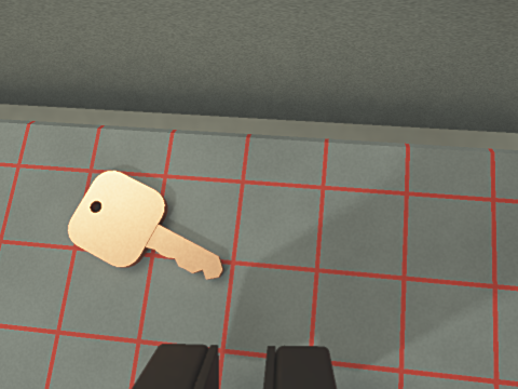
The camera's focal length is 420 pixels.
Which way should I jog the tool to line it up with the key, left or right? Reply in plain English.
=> From what I can see, left.
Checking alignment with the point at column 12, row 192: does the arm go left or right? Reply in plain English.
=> It's left for the point at column 12, row 192.
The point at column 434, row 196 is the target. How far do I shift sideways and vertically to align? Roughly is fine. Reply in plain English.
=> Approximately 5 cm right and 4 cm up.
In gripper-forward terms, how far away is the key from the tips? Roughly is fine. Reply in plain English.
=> About 3 cm.
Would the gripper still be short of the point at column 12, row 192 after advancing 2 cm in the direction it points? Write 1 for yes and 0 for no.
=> 1
